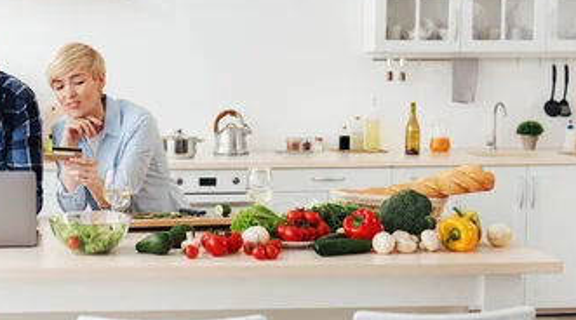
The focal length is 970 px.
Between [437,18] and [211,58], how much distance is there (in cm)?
135

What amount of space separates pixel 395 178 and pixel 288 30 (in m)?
1.15

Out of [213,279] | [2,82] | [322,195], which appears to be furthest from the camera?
[322,195]

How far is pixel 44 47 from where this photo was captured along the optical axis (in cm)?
558

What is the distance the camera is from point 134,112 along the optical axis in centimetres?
346

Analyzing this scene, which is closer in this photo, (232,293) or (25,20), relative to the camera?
(232,293)

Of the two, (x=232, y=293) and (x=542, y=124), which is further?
(x=542, y=124)

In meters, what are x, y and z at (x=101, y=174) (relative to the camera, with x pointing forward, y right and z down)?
(3.44, -0.67, 0.05)

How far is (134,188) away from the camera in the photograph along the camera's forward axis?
3387mm

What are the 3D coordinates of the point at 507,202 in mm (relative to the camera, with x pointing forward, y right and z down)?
(5579, 1221, 237)

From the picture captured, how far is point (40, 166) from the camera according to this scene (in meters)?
3.35

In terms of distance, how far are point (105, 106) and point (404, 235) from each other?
4.06ft

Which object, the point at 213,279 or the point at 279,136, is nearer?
the point at 213,279

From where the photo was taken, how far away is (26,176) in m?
2.75

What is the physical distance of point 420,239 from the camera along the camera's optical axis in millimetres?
2954

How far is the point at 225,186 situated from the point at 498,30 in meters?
1.91

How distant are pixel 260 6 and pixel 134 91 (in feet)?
3.00

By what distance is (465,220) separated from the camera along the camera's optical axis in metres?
2.92

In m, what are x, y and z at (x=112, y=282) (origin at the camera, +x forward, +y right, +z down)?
(2.67, -0.49, 0.34)

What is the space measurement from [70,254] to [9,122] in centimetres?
68

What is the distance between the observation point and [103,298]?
2673mm

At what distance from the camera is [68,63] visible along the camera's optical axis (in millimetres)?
3249

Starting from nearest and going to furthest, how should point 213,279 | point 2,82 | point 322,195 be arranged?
point 213,279 → point 2,82 → point 322,195
